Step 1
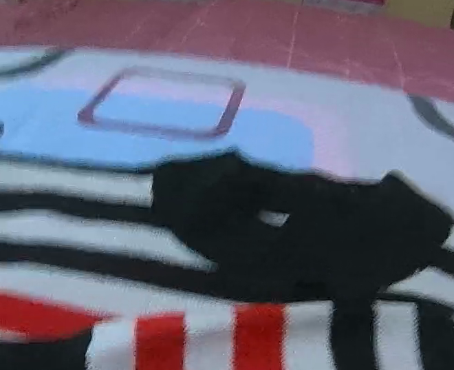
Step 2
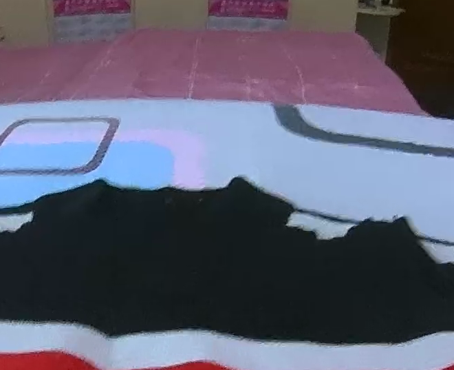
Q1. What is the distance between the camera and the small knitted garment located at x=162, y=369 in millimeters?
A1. 189 mm

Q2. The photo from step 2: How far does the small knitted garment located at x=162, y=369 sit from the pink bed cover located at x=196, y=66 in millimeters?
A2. 1319 mm

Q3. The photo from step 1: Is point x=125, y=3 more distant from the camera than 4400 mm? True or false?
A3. false

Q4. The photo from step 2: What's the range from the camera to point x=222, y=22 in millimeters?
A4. 2448 mm

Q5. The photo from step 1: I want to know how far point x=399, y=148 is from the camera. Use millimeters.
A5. 345 mm

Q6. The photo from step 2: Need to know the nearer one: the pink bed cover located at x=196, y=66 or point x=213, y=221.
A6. point x=213, y=221

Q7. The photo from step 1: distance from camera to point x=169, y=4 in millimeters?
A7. 1837 mm

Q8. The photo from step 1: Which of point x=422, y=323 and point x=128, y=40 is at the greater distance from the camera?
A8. point x=128, y=40

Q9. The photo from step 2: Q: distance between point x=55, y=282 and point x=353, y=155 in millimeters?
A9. 270 mm

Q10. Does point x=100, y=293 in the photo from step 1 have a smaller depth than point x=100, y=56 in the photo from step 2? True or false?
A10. true

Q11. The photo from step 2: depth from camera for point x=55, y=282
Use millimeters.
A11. 241 mm

